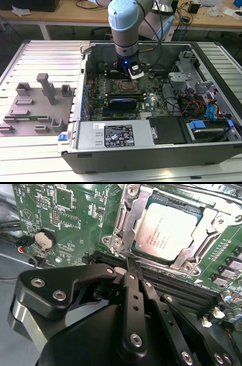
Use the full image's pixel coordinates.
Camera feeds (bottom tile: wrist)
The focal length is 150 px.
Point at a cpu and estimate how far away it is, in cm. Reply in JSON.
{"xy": [172, 229], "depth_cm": 12.2}
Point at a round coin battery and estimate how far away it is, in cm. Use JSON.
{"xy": [44, 240], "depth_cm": 16.1}
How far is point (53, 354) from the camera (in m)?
0.05
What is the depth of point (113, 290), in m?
0.12
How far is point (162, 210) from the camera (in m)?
0.11
